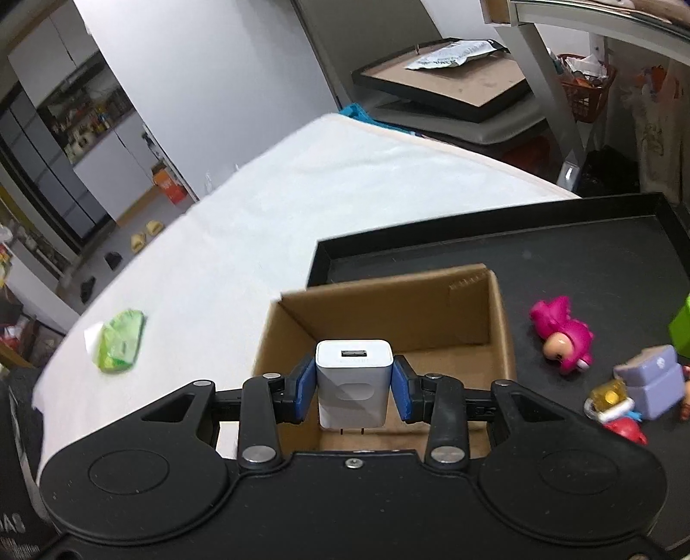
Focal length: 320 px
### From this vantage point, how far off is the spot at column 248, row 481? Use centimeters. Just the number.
4.8

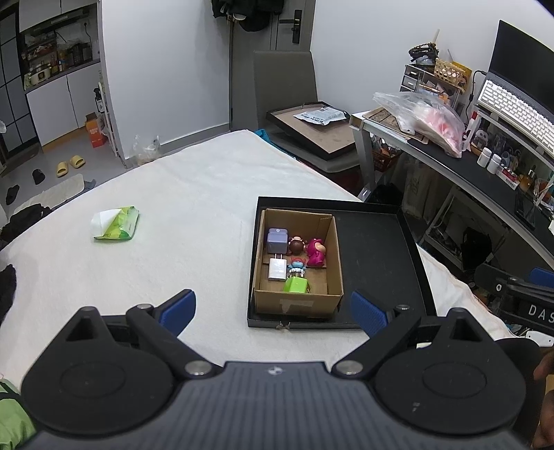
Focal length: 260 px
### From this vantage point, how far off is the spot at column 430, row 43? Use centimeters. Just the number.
59.2

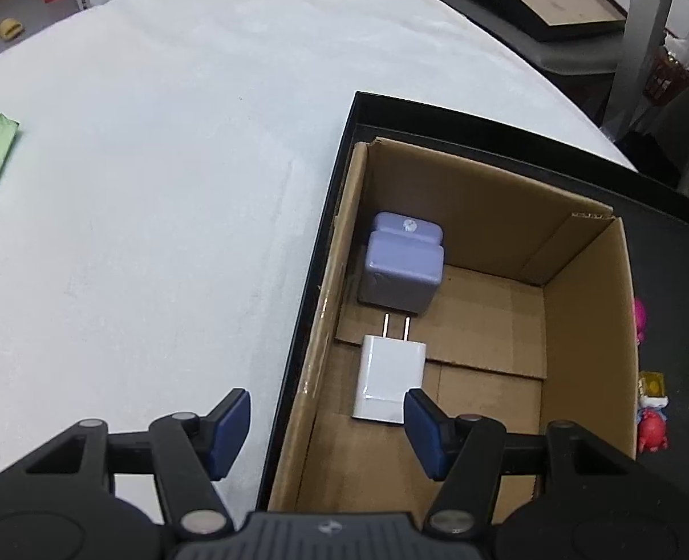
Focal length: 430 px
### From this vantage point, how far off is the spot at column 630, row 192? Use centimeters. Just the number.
32.2

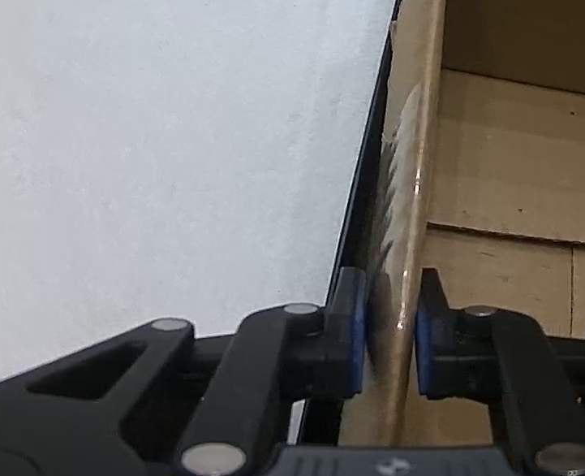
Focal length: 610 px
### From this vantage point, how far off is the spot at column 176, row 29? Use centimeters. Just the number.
26.0

